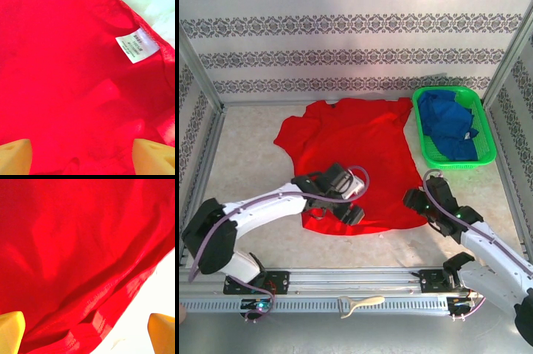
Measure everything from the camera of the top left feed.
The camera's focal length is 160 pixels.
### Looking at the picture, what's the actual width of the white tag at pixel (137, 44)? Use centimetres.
About 2.9 centimetres, judging by the image.

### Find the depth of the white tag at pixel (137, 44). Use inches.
6.3 inches or so.

